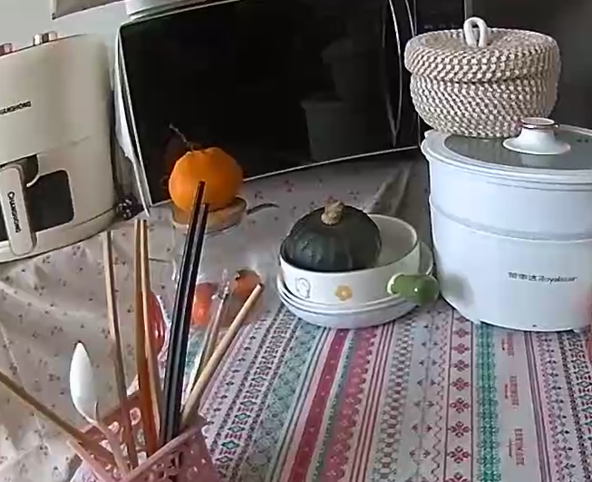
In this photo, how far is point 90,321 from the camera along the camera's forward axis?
0.771 m

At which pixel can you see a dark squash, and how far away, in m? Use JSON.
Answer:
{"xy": [331, 241], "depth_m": 0.568}

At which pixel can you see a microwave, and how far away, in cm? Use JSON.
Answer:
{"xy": [289, 88], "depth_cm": 70.9}

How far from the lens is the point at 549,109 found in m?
0.554

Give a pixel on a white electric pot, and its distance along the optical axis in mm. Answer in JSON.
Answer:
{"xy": [534, 233], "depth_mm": 465}

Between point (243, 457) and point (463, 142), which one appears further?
point (463, 142)

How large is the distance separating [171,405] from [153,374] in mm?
64

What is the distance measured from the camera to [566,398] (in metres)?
0.428

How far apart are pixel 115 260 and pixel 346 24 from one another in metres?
0.430

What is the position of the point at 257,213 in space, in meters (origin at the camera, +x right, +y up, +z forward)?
(-0.046, 0.033, 0.654)

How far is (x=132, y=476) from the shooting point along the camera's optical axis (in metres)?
0.303

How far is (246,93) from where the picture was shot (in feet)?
2.281

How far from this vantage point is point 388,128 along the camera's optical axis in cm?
76.2

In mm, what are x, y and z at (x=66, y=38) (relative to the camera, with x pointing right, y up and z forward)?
(-314, 291, 680)

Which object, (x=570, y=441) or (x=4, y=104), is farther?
(x=4, y=104)

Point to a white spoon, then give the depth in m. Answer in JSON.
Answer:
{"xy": [82, 383], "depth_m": 0.349}

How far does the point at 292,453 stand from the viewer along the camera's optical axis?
1.403 feet

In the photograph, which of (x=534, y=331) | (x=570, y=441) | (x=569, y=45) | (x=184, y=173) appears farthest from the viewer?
(x=569, y=45)

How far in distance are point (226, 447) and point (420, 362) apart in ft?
0.650

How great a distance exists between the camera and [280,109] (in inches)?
28.19

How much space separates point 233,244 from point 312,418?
0.234m
